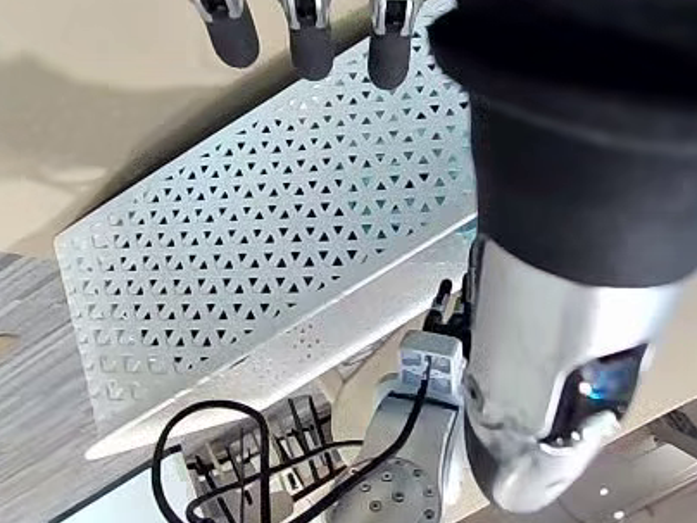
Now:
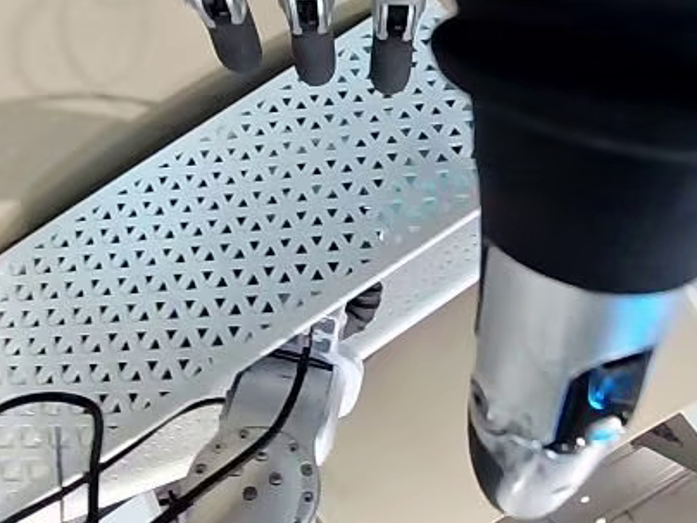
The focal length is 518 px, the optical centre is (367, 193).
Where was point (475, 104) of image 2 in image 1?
on the gripper
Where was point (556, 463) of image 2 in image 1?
on the gripper
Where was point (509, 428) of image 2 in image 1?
on the gripper
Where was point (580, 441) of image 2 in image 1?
on the gripper
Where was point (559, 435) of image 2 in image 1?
on the gripper
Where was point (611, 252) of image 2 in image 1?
on the gripper
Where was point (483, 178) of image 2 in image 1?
on the gripper
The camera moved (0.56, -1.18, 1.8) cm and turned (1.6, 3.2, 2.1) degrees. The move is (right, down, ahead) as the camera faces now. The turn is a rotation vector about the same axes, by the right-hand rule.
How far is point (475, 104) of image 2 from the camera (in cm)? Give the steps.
Same point in image 1: it moves with the camera, so can't triangulate
Depth: about 6.7 cm
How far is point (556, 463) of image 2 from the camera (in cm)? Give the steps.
Same point in image 1: it moves with the camera, so can't triangulate
Depth: about 9.6 cm
